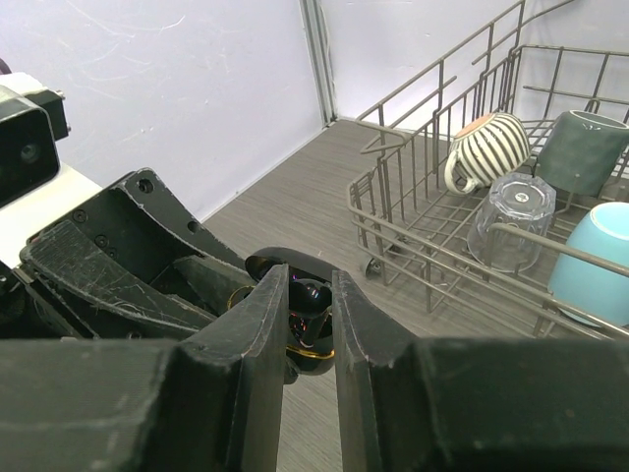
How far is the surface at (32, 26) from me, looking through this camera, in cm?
It's roughly 48.4 centimetres from the lens.
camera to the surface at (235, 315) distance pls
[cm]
Somewhere near 9.8 centimetres.
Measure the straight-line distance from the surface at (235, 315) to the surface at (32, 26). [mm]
Just about 587 millimetres.
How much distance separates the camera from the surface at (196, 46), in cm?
It's 65.1 centimetres away.
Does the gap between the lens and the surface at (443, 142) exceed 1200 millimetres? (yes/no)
No
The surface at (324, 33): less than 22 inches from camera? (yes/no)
No
